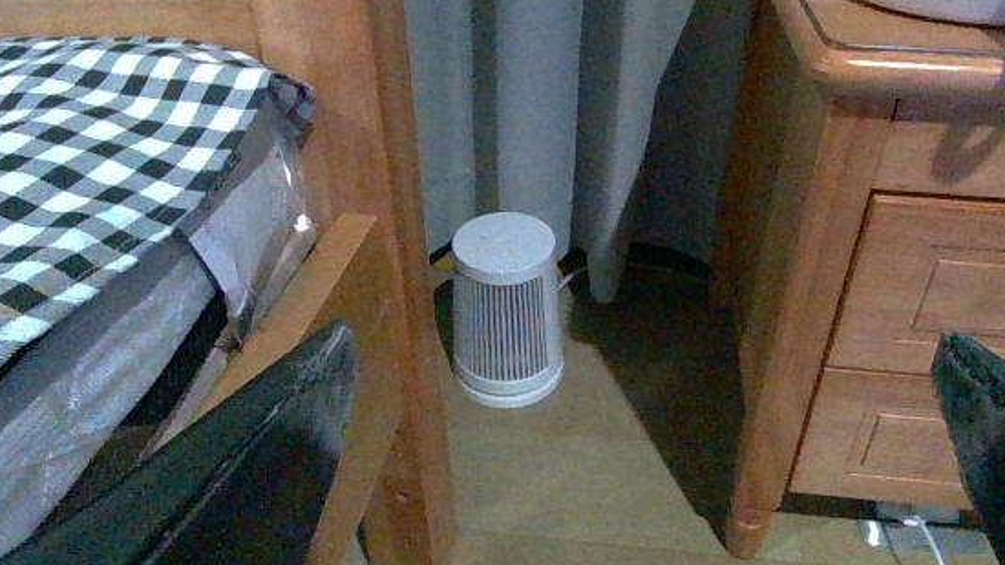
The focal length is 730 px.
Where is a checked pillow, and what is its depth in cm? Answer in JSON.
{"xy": [105, 156], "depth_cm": 28.9}
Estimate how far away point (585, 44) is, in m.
0.84
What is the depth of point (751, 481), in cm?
60.2
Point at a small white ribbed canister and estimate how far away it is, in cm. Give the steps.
Position in the image: (503, 333)
Opposite edges: (507, 213), (507, 406)
Size in pixels = 406 - 213 = 193 px
Physical size ~ 22.4 cm
Depth = focal length * physical size / size in pixels = 730 * 22.4 / 193 = 84.7 cm
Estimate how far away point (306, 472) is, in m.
0.09
